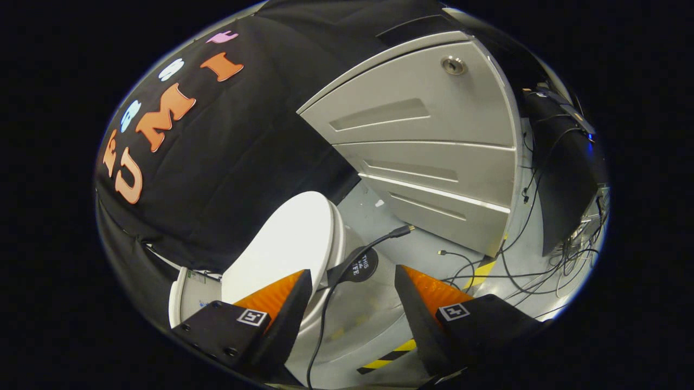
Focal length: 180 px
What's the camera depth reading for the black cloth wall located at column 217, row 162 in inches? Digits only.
29.1
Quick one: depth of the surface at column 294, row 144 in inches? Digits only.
37.5
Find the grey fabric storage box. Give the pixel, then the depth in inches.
Grey fabric storage box not visible
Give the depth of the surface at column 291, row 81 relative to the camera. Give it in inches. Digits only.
29.6
